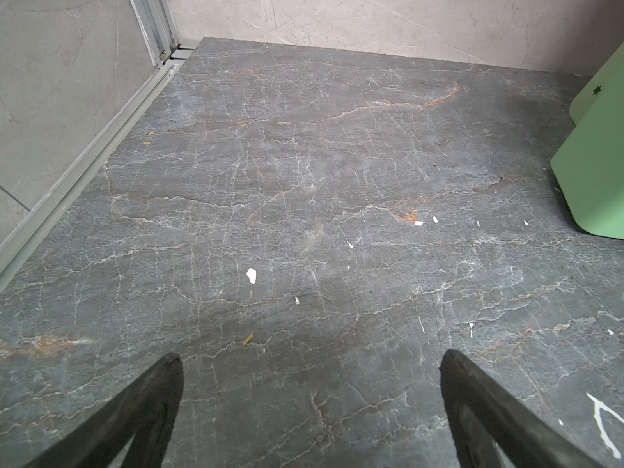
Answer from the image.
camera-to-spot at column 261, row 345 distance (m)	0.152
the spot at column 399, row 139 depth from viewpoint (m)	0.255
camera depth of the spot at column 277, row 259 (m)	0.181
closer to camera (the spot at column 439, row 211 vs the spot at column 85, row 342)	spot at column 85, row 342
